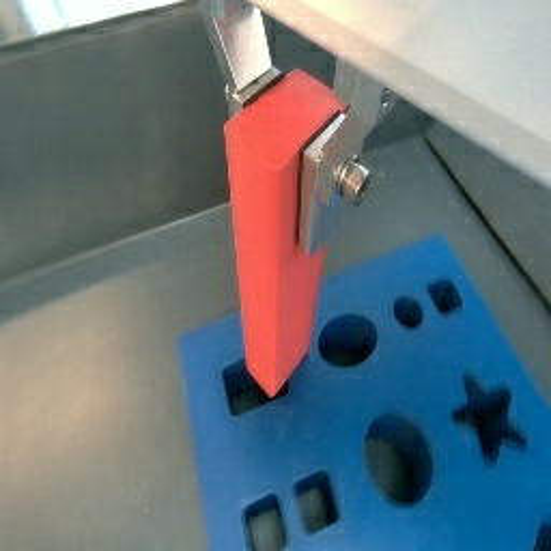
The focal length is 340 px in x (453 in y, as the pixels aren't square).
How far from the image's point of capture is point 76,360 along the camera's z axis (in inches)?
11.75

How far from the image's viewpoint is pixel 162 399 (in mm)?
281

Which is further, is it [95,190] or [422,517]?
[95,190]

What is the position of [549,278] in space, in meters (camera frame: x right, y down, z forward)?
(0.259, 0.002, 0.307)

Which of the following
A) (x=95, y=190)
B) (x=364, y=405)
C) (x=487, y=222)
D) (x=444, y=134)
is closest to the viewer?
(x=364, y=405)

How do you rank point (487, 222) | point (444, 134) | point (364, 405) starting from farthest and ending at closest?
point (444, 134) > point (487, 222) > point (364, 405)

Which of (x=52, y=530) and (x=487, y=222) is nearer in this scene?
(x=52, y=530)

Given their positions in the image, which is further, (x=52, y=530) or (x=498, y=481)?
(x=52, y=530)

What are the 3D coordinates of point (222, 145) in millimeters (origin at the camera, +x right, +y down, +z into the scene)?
(-48, -101, 347)

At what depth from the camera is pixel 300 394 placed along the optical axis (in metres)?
0.23

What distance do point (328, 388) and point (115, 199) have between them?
0.25 metres

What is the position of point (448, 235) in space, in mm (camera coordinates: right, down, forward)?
(188, -31, 350)

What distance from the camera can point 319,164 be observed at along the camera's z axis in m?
0.11

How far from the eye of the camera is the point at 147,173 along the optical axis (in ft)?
1.10

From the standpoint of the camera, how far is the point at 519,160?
0.06 m

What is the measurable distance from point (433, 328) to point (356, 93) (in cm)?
19.4

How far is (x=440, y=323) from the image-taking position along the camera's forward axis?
250 millimetres

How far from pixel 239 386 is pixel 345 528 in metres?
0.11

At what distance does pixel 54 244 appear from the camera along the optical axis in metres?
0.34

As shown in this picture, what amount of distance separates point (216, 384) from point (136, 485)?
0.09 metres

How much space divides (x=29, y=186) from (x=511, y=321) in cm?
45.1

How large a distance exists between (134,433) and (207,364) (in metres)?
0.09

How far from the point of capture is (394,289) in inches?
10.40
